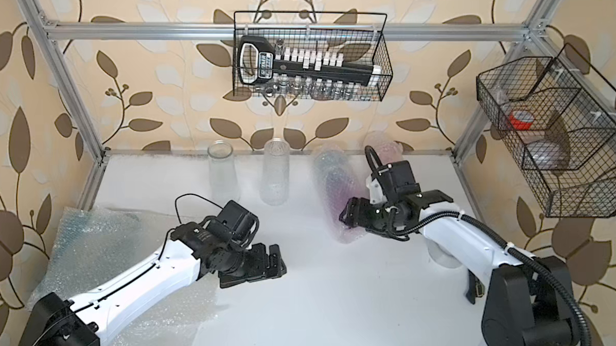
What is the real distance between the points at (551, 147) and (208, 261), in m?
0.757
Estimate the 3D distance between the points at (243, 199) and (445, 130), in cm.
67.7
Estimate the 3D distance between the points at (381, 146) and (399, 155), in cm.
6.1
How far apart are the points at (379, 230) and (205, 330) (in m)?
0.457
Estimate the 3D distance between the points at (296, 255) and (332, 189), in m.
0.205
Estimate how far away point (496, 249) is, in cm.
52.0
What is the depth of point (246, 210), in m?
0.649
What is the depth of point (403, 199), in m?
0.676
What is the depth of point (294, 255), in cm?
103.2
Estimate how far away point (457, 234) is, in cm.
57.5
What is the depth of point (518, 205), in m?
1.010
